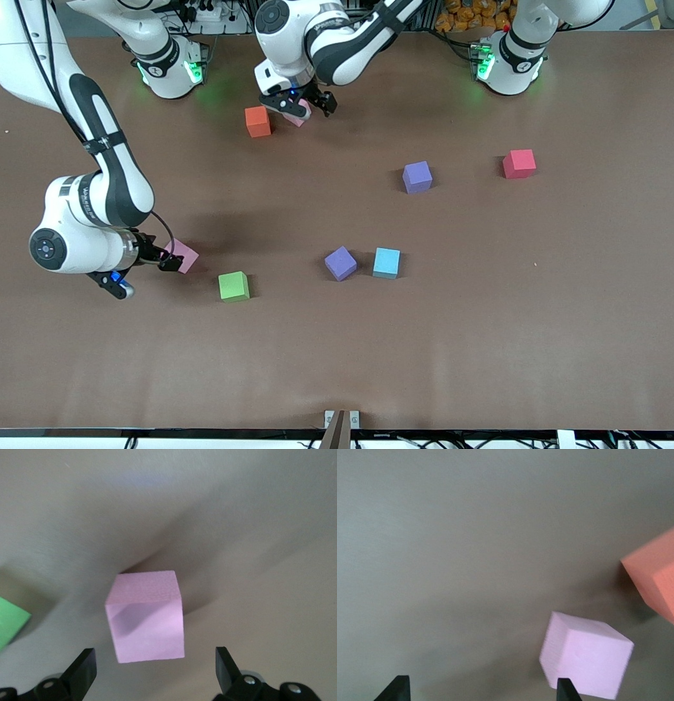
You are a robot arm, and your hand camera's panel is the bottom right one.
If I want the fingers aimed exactly at the orange block @ (672, 583), how do I shift them without going forward?
A) right 15.0 centimeters, down 6.9 centimeters
B) left 15.0 centimeters, up 6.9 centimeters
C) left 15.0 centimeters, down 6.9 centimeters
D) right 15.0 centimeters, up 6.9 centimeters
D) right 15.0 centimeters, up 6.9 centimeters
How far is the orange block @ (672, 583) from me, looking through this camera?
A) 34.9 centimeters
B) 11.5 centimeters
C) 6.6 centimeters
D) 20.0 centimeters
D) 20.0 centimeters
